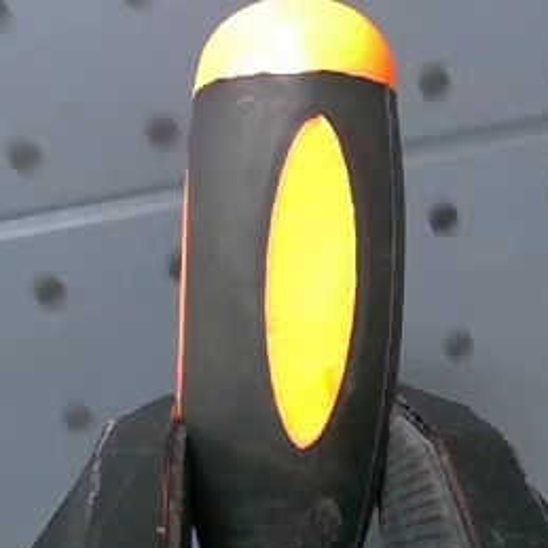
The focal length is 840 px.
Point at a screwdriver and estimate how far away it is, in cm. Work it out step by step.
Pixel: (288, 381)
Edges: (181, 417), (386, 424)
Apparent size = √((386 - 181)² + (424 - 417)²) = 205 px
Physical size ≈ 2.1 cm
Depth = focal length × physical size / apparent size = 840 × 2.1 / 205 = 8.6 cm
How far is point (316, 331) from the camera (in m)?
0.08
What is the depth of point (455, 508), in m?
0.07
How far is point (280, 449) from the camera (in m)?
0.08
